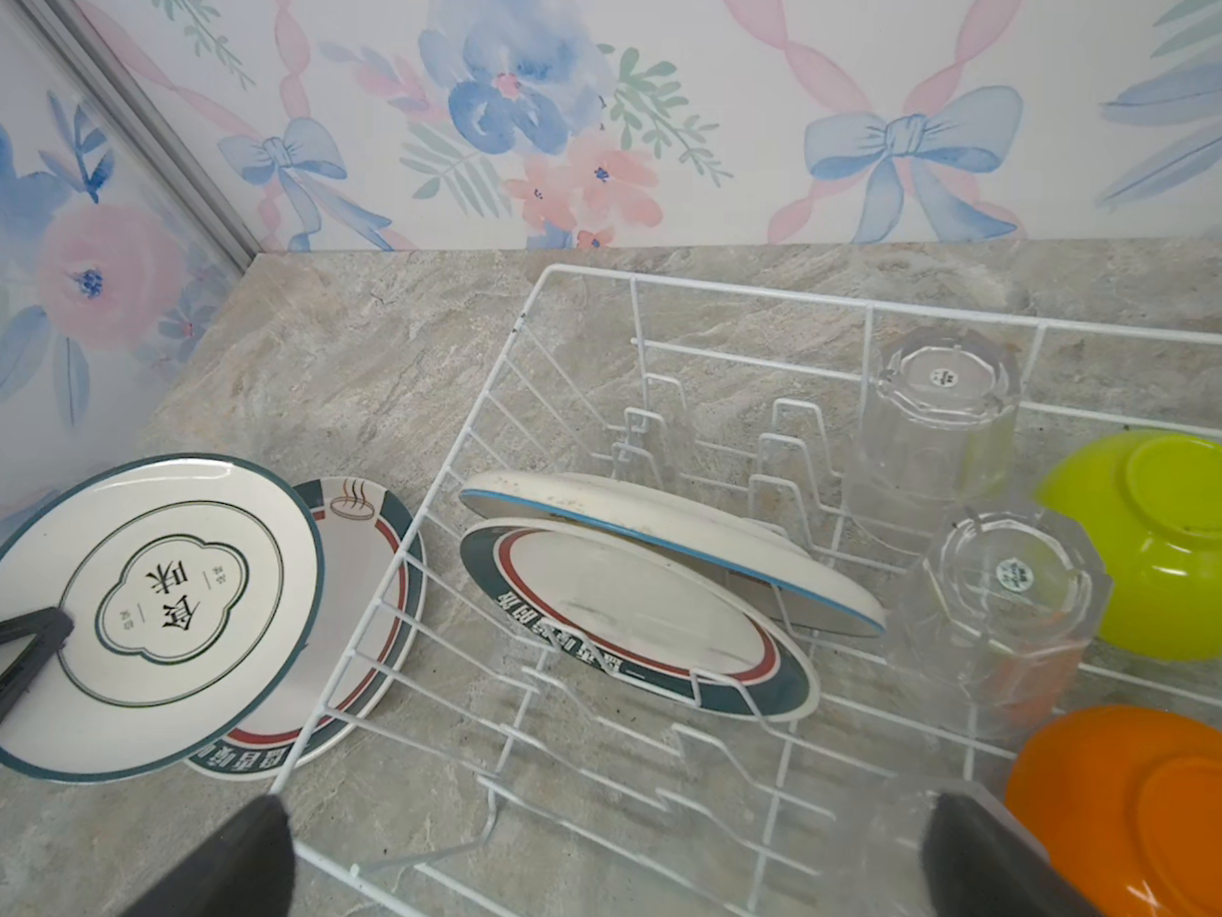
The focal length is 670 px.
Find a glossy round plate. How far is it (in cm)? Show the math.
Location: (178, 552)
Endpoints: (111, 471), (182, 757)
Apparent size = √((182 - 111)² + (757 - 471)²) = 295 px
True size ≈ 16.8 cm
Depth = focal length · true size / apparent size = 670 · 16.8 / 295 = 38.2 cm
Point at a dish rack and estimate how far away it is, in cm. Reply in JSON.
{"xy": [611, 859], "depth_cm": 35.6}
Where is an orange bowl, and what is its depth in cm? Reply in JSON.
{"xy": [1175, 826], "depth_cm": 24.6}
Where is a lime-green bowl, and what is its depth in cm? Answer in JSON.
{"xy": [1189, 522], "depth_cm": 29.7}
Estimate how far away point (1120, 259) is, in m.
0.479
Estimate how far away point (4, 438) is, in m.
0.582
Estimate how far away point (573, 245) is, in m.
0.650
